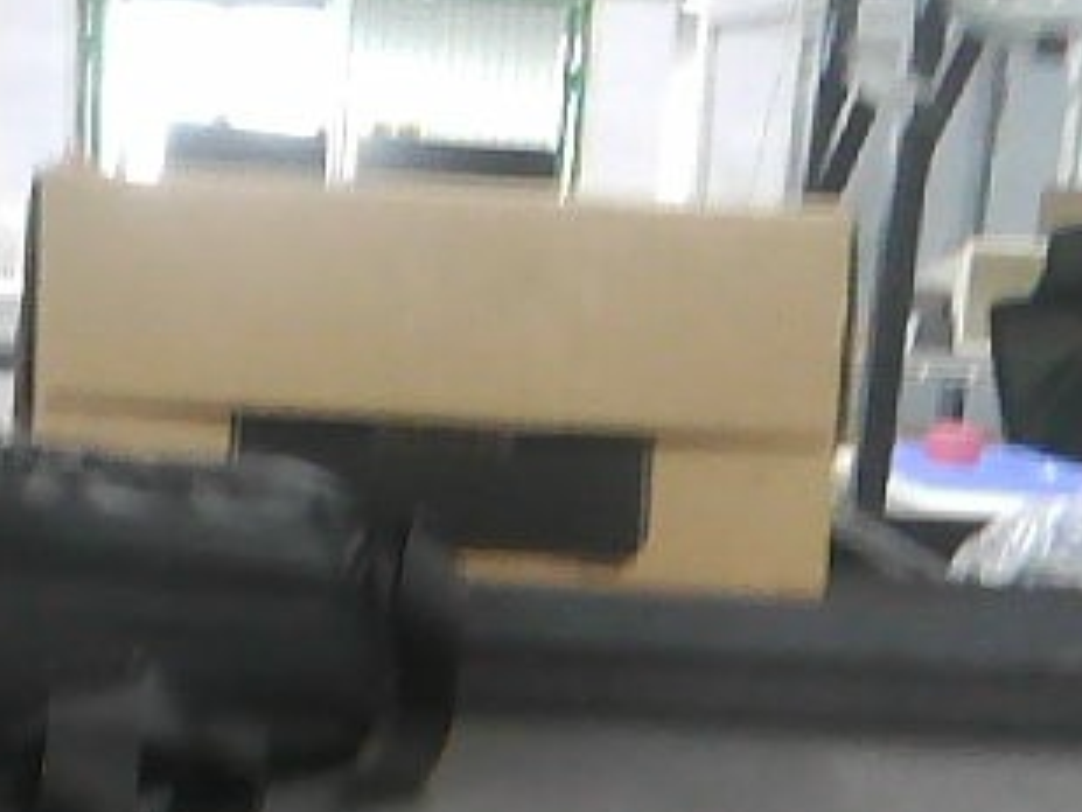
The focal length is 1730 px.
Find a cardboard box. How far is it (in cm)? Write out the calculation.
Pixel: (215, 313)
Edges: (39, 358), (839, 405)
Size in the image = √((839 − 39)² + (405 − 358)²) = 801 px
True size ≈ 44.3 cm
Distance from the camera = focal length × true size ÷ size in the image = 1730 × 44.3 ÷ 801 = 95.7 cm
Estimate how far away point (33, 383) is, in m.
0.954
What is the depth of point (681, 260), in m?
0.942
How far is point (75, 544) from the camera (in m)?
0.807
